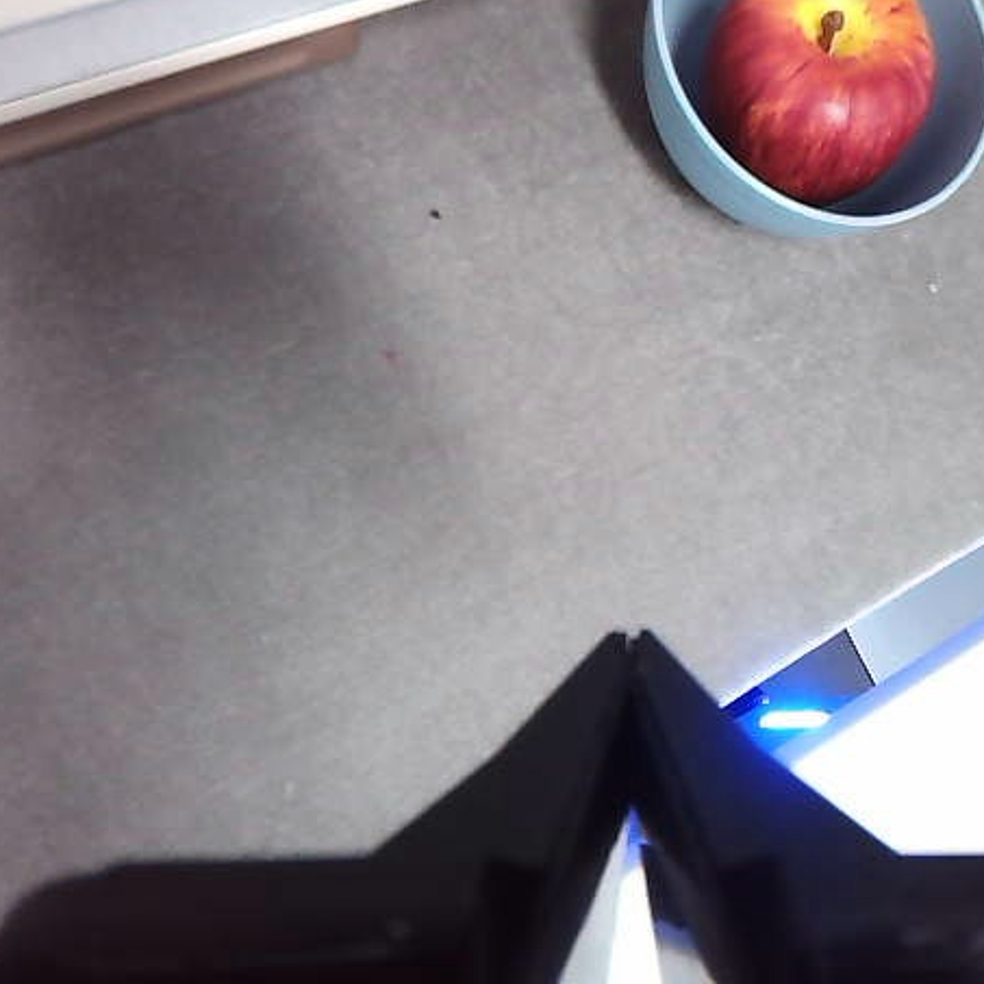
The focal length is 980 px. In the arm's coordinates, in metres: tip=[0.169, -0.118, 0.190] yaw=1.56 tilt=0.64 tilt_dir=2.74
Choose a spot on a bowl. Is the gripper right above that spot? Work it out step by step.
Bowl: pixel (967, 96)
Going straight down, the gripper lands at: (468, 695)
Gap right in the image: about 0.148 m
Gap up in the image: about 0.190 m
Image right, in the arm's axes = (cos(yaw), sin(yaw)) = (cos(1.56), sin(1.56)) = (0.011, 1.000)
Image up, in the arm's axes = (-sin(yaw), cos(yaw)) = (-1.000, 0.011)
Move = gap right * image right + gap up * image up = 0.148 * (0.011, 1.000) + 0.190 * (-1.000, 0.011) = (-0.188, 0.150) m
New position = tip + move = (0.169, -0.118) + (-0.188, 0.150) = (-0.019, 0.032) m
Length of the move = sqrt((-0.188)^2 + 0.150^2) = 0.241 m
Lined up (within 0.02 m)? 0.241 >= 0.02, so no
